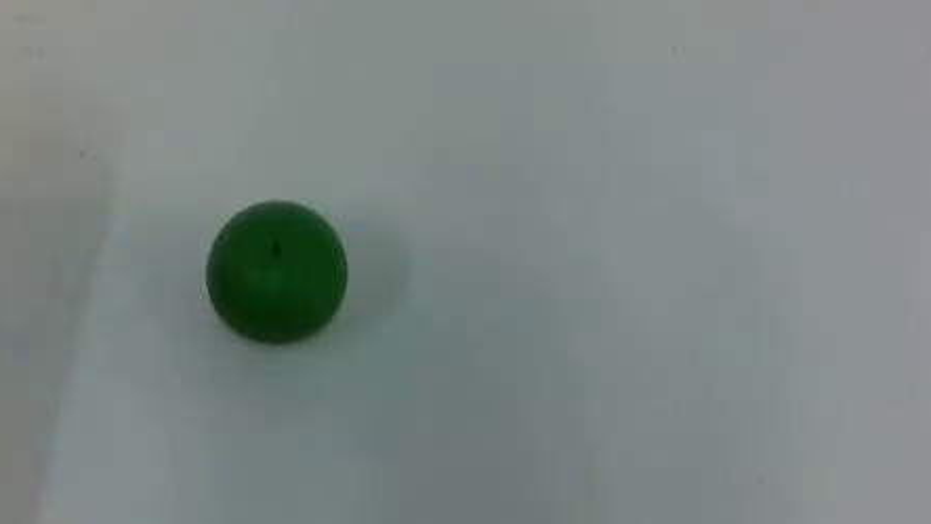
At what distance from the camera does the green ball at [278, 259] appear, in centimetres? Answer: 38.8
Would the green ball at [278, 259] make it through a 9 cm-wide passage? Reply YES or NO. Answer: YES
